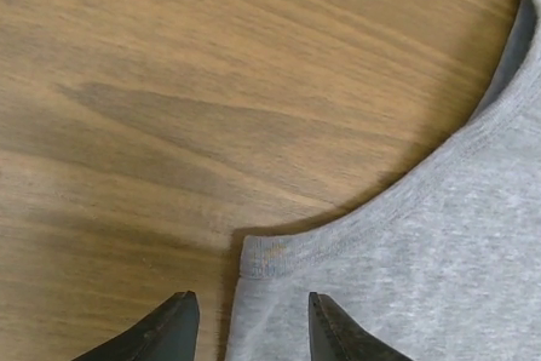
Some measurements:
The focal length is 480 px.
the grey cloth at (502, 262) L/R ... right
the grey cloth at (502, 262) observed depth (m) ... 0.222
